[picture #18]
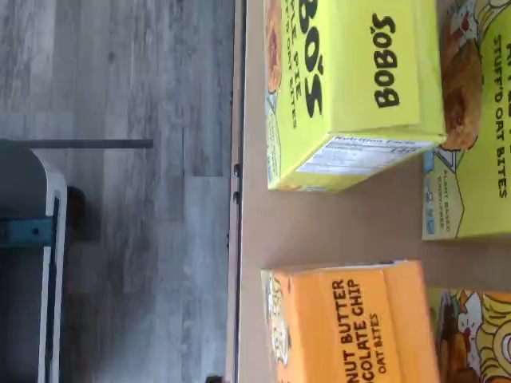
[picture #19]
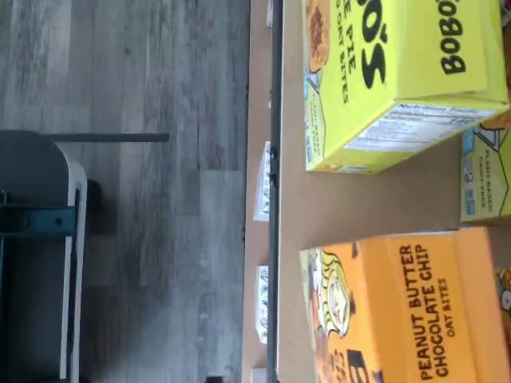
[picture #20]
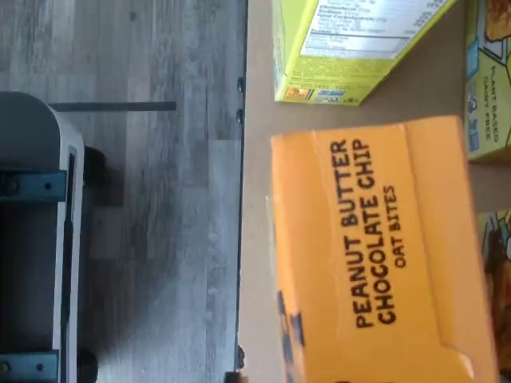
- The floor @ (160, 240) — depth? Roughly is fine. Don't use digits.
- ninety-nine centimetres
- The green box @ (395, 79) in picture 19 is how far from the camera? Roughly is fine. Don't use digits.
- nineteen centimetres
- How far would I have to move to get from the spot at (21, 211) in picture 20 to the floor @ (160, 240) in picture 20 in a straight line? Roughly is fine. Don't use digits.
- thirty-six centimetres
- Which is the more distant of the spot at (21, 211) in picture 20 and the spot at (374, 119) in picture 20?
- the spot at (21, 211) in picture 20
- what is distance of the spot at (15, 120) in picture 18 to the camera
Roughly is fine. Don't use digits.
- one hundred five centimetres
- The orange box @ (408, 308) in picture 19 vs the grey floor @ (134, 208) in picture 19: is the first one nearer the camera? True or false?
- true
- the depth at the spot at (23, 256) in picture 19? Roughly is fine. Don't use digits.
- sixty-nine centimetres
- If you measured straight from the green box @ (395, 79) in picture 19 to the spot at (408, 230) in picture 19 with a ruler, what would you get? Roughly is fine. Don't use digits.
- seventeen centimetres
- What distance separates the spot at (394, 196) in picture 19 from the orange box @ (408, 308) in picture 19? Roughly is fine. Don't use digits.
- seventeen centimetres
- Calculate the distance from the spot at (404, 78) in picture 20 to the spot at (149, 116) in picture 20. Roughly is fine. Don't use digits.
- eighty-one centimetres
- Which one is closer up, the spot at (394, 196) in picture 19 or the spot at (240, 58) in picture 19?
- the spot at (394, 196) in picture 19
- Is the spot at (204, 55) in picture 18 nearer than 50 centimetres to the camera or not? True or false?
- false
